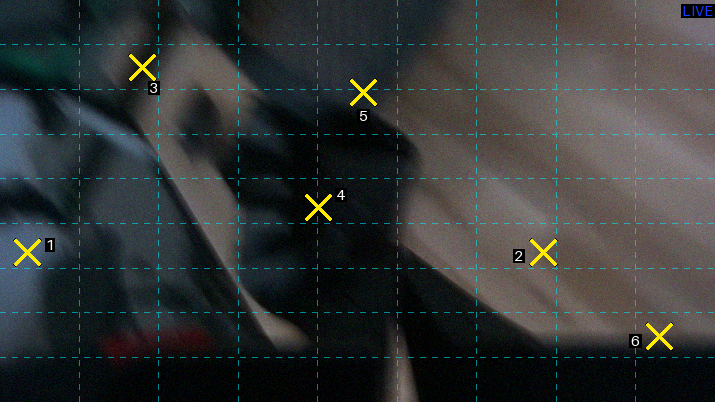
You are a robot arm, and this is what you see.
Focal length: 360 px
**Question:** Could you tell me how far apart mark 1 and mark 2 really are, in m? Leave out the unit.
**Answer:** 3.197

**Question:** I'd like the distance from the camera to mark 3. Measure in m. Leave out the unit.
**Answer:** 0.650

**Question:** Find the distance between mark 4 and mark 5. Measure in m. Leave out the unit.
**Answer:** 0.112

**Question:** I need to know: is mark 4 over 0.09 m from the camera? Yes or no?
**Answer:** yes

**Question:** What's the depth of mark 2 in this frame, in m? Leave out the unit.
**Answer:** 0.298

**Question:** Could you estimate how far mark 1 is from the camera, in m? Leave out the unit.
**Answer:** 2.396

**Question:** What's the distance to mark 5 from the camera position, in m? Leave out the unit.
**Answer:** 0.223

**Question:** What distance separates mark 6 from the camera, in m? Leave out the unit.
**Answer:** 0.254

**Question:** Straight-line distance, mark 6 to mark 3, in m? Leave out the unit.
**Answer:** 0.802

